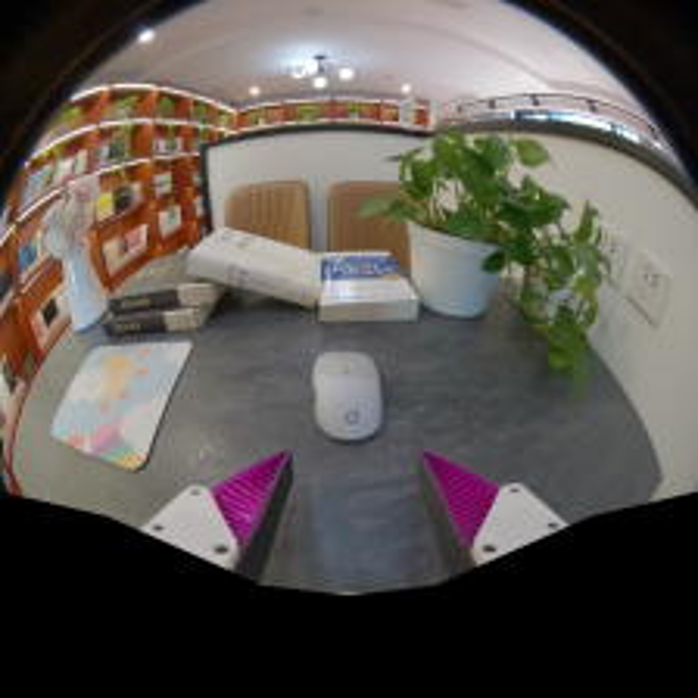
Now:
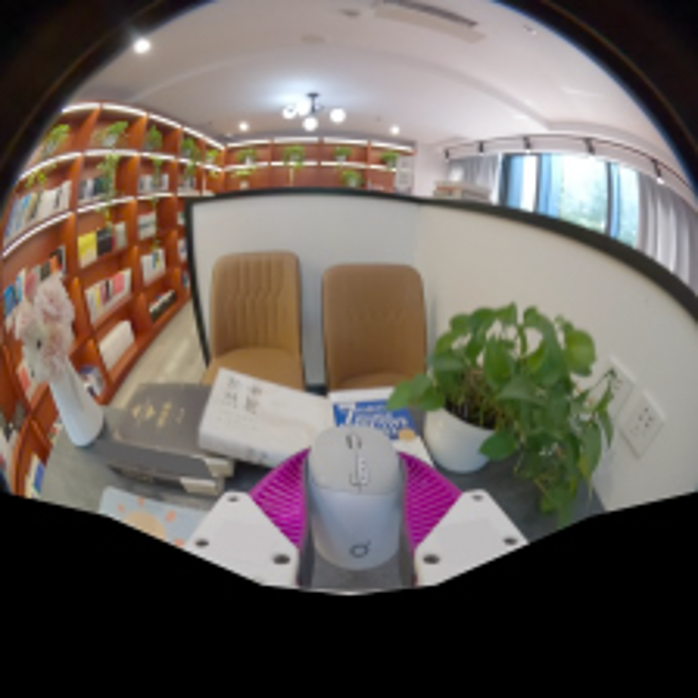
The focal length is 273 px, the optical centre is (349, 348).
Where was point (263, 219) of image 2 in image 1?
[273, 155]
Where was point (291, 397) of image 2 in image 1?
[282, 247]
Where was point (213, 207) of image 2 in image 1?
[226, 148]
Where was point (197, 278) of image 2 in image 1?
[212, 215]
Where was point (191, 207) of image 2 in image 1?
[205, 151]
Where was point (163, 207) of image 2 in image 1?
[178, 166]
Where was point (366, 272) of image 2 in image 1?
[369, 187]
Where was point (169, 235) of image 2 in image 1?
[185, 191]
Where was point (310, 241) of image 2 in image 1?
[318, 171]
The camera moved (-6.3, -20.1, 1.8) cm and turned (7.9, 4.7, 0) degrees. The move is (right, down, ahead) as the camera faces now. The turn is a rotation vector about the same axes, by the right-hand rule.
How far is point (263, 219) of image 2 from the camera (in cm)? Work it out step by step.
In image 1: (273, 155)
Lens distortion: too large to triangulate
Depth ≈ 111.4 cm
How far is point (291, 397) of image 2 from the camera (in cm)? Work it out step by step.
In image 1: (282, 247)
Lens distortion: too large to triangulate
Depth ≈ 45.2 cm
